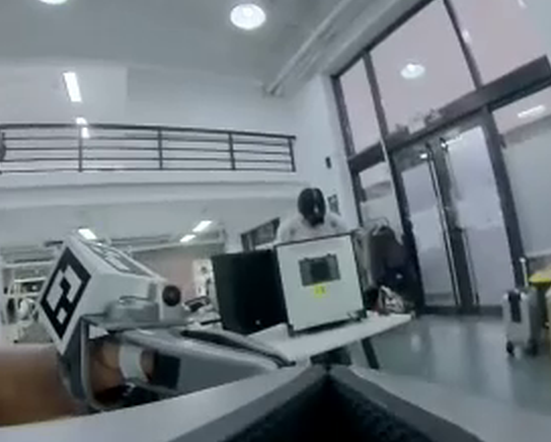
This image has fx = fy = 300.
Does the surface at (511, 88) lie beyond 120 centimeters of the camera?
Yep
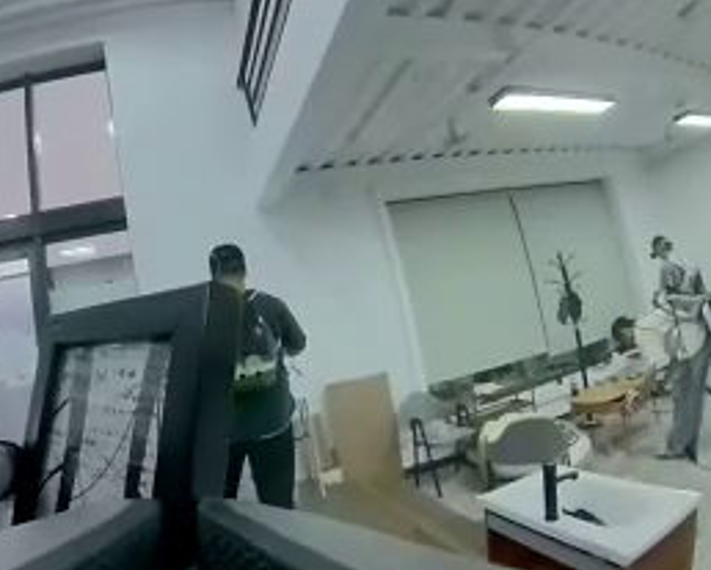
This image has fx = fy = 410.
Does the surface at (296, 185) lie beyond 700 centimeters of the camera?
Nope
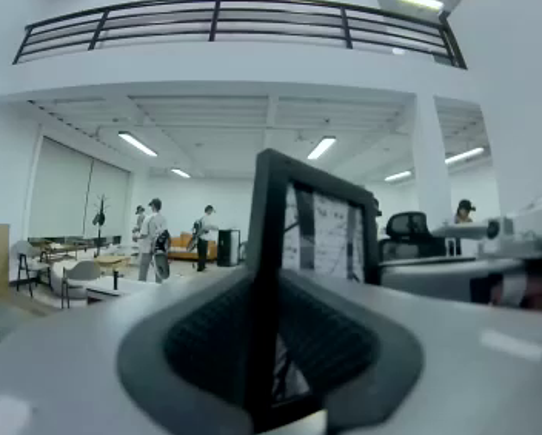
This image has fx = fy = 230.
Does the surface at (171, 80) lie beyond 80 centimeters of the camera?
Yep
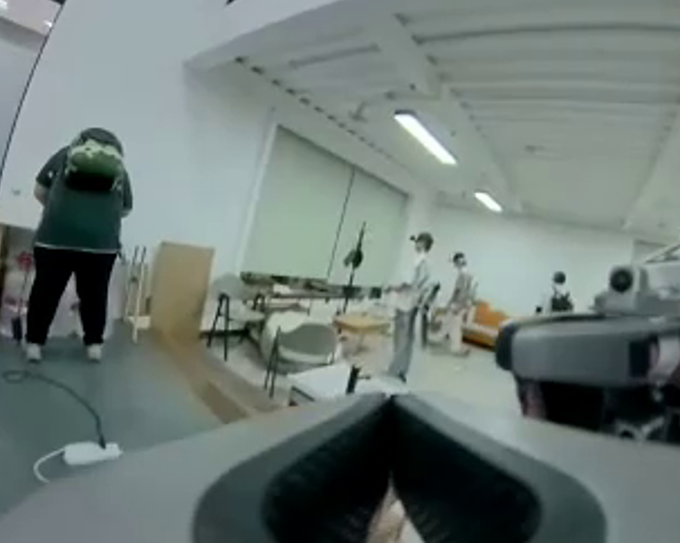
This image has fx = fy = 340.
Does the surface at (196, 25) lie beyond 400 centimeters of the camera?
Nope
